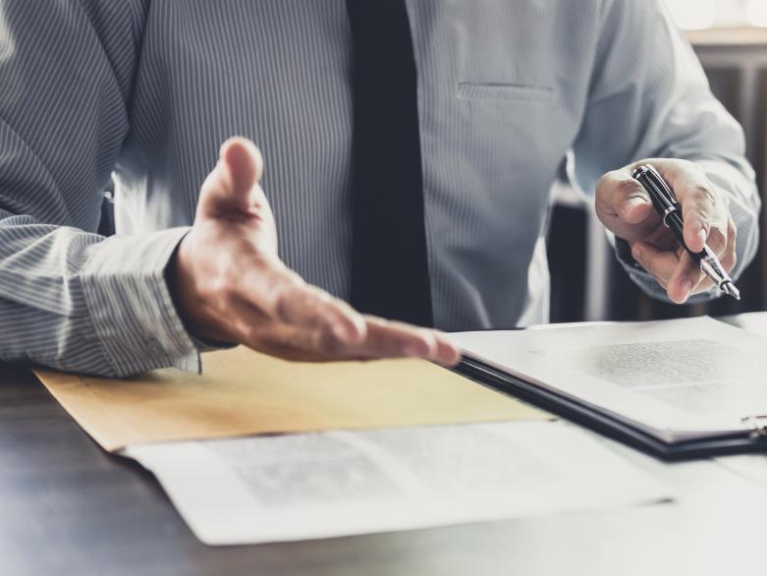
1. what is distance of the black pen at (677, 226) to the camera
around 127.2 centimetres
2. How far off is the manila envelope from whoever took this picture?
around 101.6 centimetres
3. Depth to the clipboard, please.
around 97.0 centimetres
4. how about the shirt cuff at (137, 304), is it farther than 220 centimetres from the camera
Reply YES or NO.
NO
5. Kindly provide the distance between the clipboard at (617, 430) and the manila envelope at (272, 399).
around 20.7 centimetres
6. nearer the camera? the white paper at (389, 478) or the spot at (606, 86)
the white paper at (389, 478)
